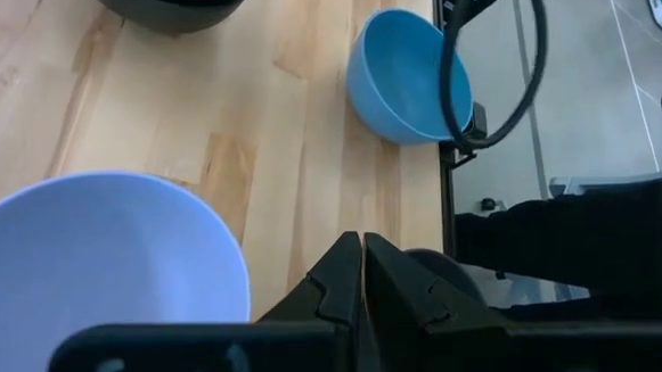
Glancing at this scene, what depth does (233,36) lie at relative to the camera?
358 mm

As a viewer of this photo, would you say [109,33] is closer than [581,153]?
Yes

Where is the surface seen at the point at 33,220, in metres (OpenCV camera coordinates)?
(-0.160, 0.018, 0.195)

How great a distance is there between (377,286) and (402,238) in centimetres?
32.5

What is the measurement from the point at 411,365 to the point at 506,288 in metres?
1.941

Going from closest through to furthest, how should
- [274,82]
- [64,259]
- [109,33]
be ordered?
1. [64,259]
2. [109,33]
3. [274,82]

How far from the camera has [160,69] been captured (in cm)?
31.2

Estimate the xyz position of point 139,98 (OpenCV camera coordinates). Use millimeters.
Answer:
(-156, -71, 297)

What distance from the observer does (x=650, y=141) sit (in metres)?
3.137

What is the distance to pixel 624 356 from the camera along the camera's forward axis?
0.116ft

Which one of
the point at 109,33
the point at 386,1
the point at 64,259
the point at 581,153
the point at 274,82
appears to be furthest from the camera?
the point at 581,153

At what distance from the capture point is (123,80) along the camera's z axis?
29.4cm

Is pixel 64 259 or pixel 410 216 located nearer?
pixel 64 259

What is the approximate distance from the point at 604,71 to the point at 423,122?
354.7 cm

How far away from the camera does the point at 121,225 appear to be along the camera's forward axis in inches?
9.26

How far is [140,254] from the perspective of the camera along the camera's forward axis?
0.249 metres

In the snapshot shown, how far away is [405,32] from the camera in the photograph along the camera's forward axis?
41.4cm

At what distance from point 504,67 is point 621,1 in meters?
2.715

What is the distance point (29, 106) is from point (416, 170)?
1.197ft

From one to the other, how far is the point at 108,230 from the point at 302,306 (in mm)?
219

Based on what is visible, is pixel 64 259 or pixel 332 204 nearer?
pixel 64 259

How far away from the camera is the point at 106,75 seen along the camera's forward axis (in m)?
0.288

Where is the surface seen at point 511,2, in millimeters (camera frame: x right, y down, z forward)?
(1270, -1294, 2580)
